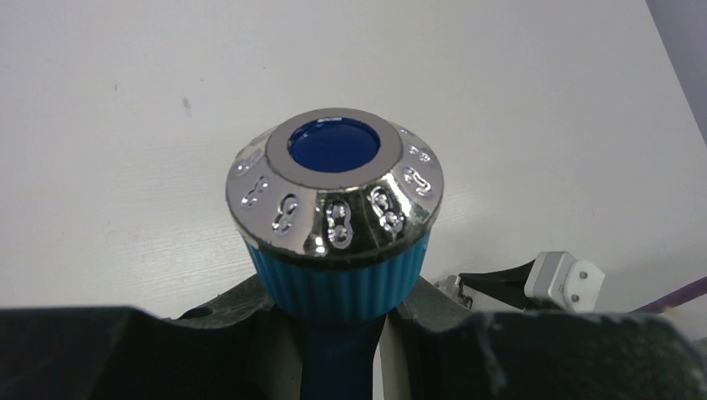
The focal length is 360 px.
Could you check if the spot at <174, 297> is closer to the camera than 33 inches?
yep

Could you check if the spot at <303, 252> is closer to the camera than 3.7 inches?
yep

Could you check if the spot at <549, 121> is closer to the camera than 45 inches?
yep

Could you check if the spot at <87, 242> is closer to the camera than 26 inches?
yep

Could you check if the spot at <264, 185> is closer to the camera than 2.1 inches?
nope

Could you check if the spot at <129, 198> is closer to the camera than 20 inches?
yep

